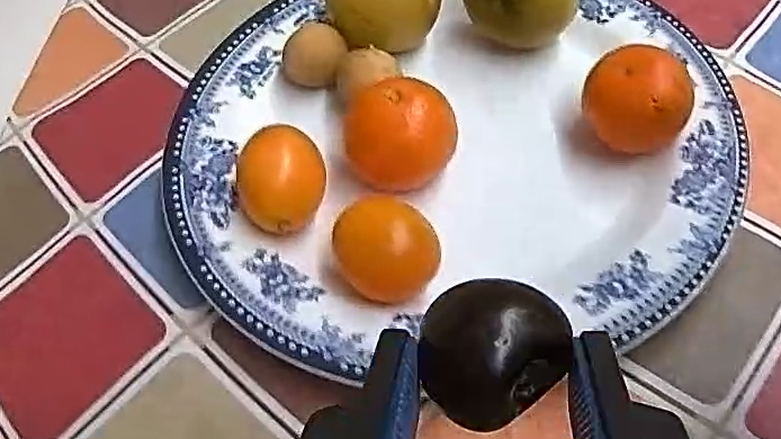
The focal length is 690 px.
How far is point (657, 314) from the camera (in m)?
0.201
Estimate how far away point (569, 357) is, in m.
0.123
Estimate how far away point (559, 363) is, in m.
0.122
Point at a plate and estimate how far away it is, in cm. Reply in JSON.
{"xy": [648, 200], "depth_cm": 23.9}
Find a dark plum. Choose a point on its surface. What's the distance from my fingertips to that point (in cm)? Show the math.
Where the fingertips would meet: pixel (491, 356), depth ≈ 13.1 cm
Dark plum: pixel (499, 355), depth ≈ 11.6 cm
Forward = object depth - fingertip depth = 11.6 - 13.1 = -1.5 cm
Right of the fingertips ≈ 0.1 cm
Down from the fingertips ≈ -0.4 cm
Distance = sqrt(forward^2 + right^2 + down^2) = sqrt((-1.5)^2 + 0.1^2 + (-0.4)^2) = 1.6 cm
